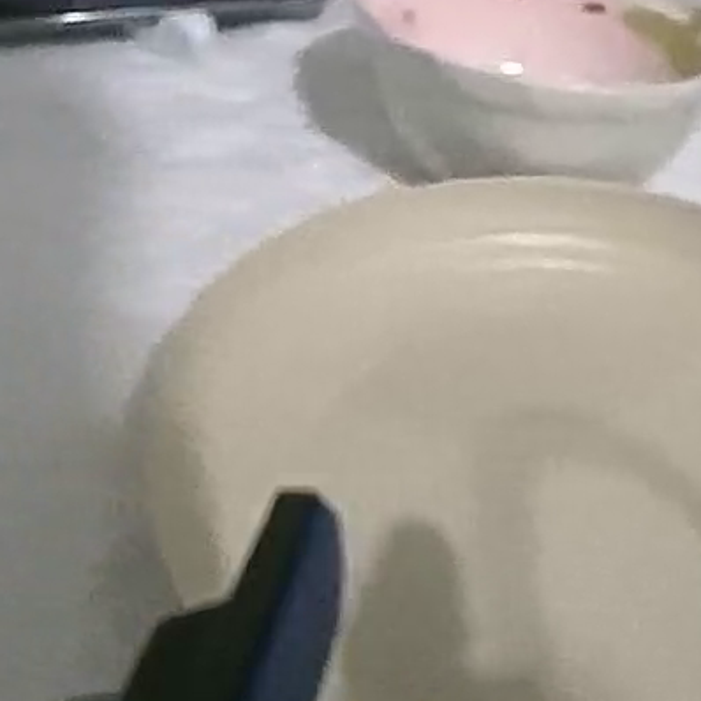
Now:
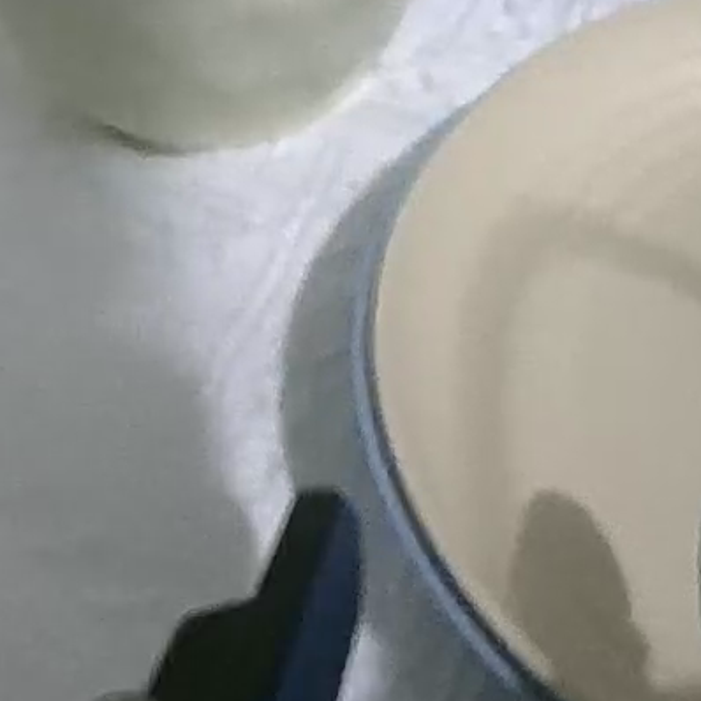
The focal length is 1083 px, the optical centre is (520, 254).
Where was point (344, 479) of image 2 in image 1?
out of view
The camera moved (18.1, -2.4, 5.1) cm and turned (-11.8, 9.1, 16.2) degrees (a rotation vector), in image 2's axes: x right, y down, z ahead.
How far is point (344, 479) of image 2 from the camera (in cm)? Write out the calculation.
In image 1: out of view, so can't triangulate
Estimated depth: about 18.6 cm
